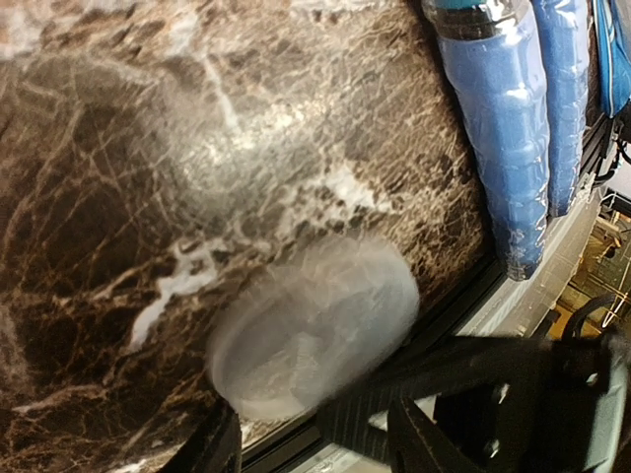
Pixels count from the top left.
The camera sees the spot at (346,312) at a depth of 10.1 centimeters.
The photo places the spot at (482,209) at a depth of 13.4 centimeters.
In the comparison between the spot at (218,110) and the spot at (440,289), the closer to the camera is the spot at (218,110).
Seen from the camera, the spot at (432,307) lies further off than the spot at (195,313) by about 7.7 centimeters.
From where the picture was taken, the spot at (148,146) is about 4.9 centimeters away.
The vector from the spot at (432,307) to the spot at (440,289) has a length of 1.1 centimeters.
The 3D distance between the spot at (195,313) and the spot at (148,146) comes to 3.8 centimeters.
